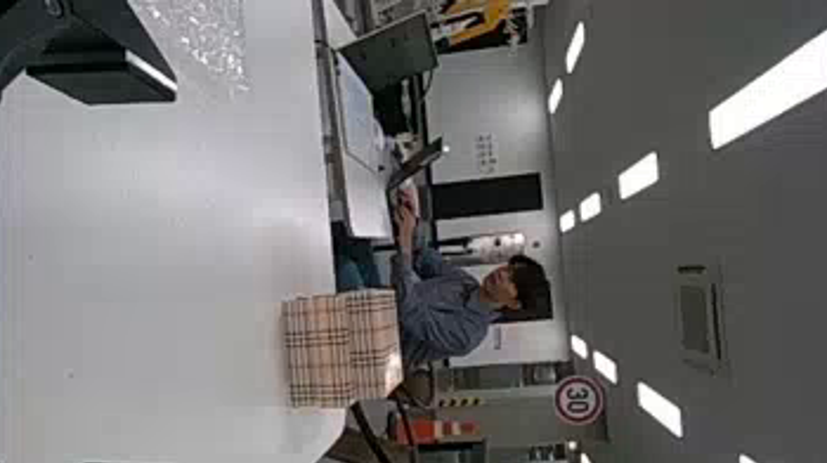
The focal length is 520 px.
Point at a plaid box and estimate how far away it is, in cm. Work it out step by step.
Location: (341, 327)
Edge pixels: (338, 296), (349, 404)
Span in the image = √((349 − 338)² + (404 − 296)²) = 109 px
True span ≈ 10.0 cm
Depth = focal length × true span ÷ span in the image = 520 × 10.0 ÷ 109 = 47.7 cm
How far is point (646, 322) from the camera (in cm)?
505.4
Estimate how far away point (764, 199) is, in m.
2.964
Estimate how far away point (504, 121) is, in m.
7.853
